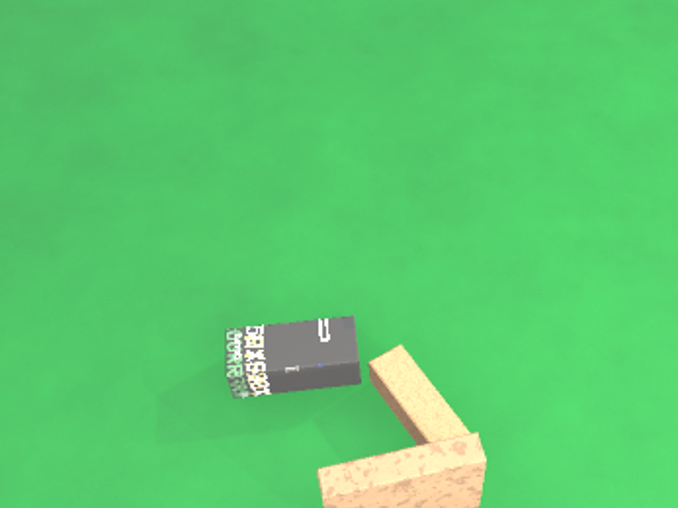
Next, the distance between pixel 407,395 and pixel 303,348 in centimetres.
5.5
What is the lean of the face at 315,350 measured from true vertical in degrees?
90
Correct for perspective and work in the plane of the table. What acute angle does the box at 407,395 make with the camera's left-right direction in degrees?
59
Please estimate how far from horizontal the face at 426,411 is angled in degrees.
0
